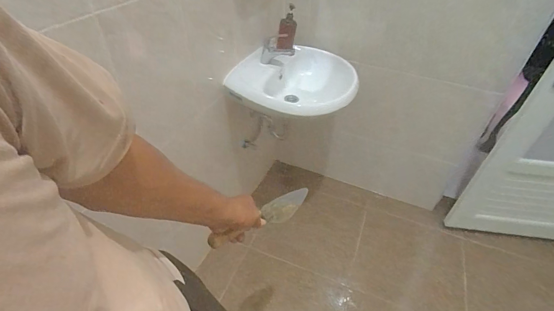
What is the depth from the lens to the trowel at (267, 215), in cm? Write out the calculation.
Opposite edges: (208, 245), (308, 190)
Actual span across the view ≈ 25.4 cm
Span in the image = √((308 - 208)² + (245 - 190)²) = 114 px
Focal length ≈ 300 px
Depth = focal length × actual span / span in the image = 300 × 25.4 / 114 = 66.8 cm
